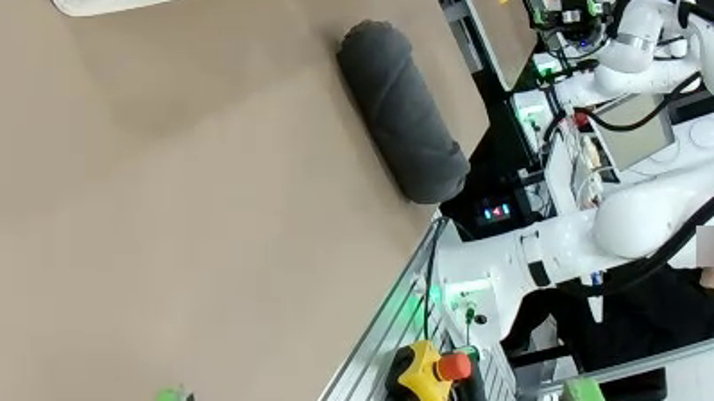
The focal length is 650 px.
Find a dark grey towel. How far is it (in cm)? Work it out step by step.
Location: (428, 165)
Edge pixels: (359, 26), (444, 200)
Apparent size = sqrt((444 - 359)^2 + (200 - 26)^2) = 194 px
True size: about 21.0 cm
Depth = focal length * true size / apparent size = 650 * 21.0 / 194 = 70.4 cm
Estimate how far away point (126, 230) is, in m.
0.367
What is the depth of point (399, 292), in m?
0.984
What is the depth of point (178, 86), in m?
0.445
